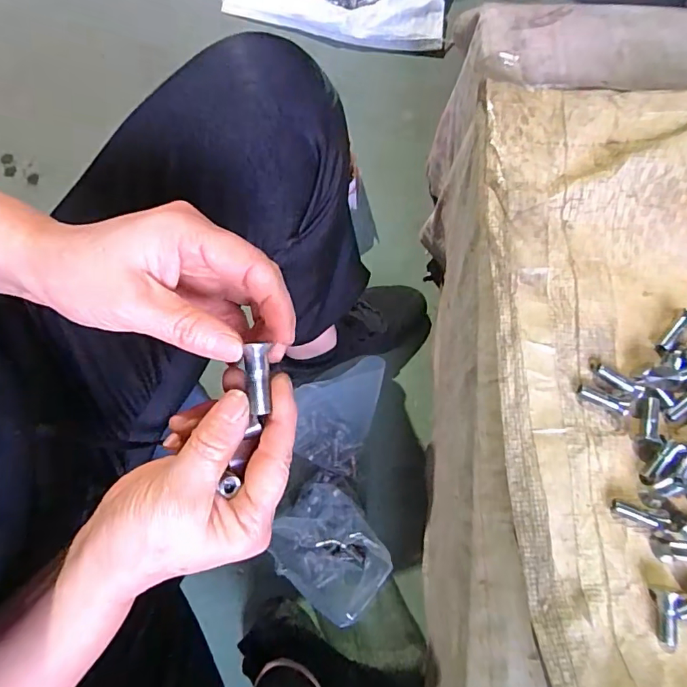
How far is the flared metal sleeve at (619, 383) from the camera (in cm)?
36.2
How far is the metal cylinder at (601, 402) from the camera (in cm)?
35.8
